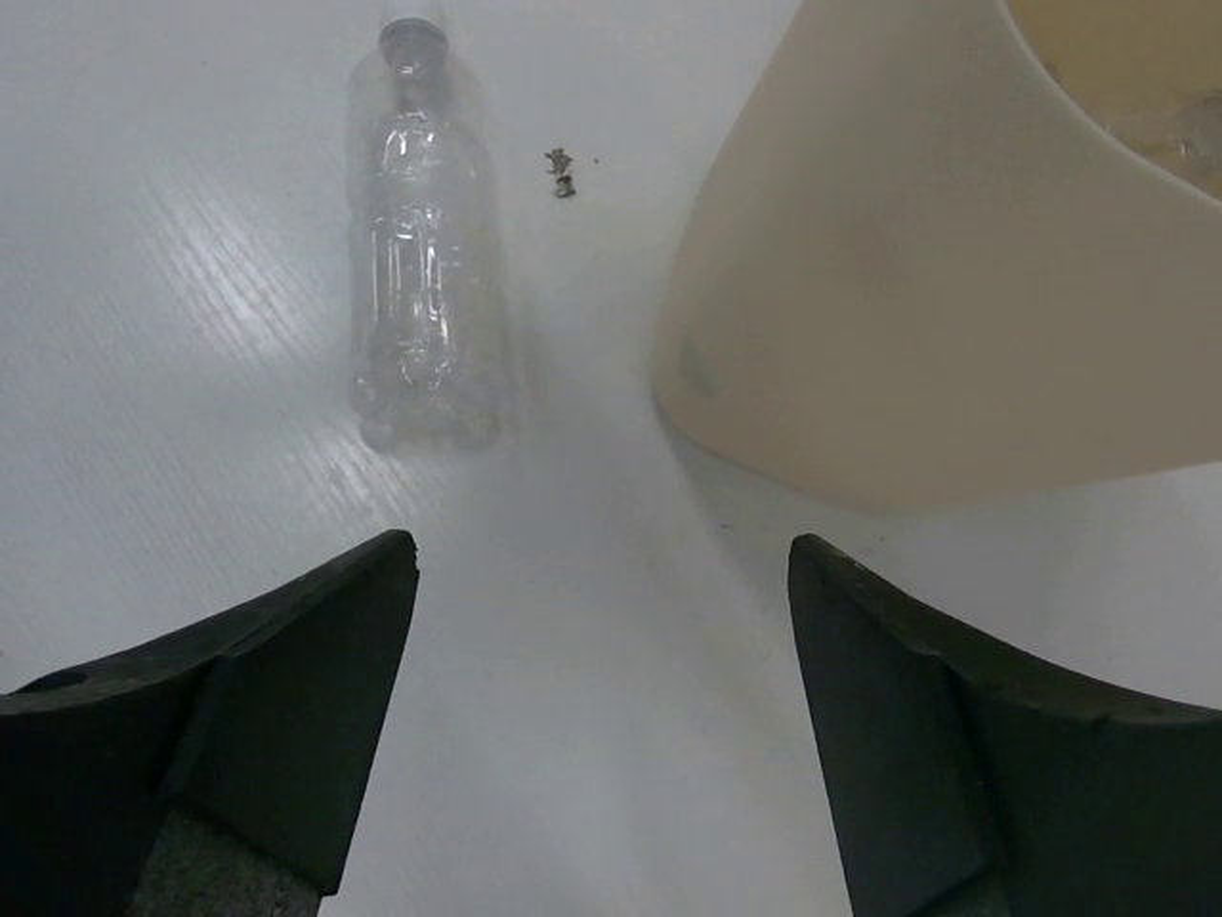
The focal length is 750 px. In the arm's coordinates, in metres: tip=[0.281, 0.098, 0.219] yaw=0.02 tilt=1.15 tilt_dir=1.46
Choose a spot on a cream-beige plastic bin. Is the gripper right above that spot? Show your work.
Cream-beige plastic bin: pixel (944, 297)
Going straight down, the gripper lands at: (493, 605)
Error right in the image ≈ 0.089 m
Error up in the image ≈ 0.068 m
Image right, in the arm's axes = (cos(yaw), sin(yaw)) = (cos(0.02), sin(0.02)) = (1.000, 0.020)
Image up, in the arm's axes = (-sin(yaw), cos(yaw)) = (-0.020, 1.000)
Move = error right × image right + error up × image up = 0.089 × (1.000, 0.020) + 0.068 × (-0.020, 1.000) = (0.088, 0.070) m
Goal = tip + move = (0.281, 0.098) + (0.088, 0.070) = (0.369, 0.168) m
Distance to move = √(0.088² + 0.070²) = 0.112 m
Lined up (within 0.02 m)? 0.112 ≥ 0.02, so no
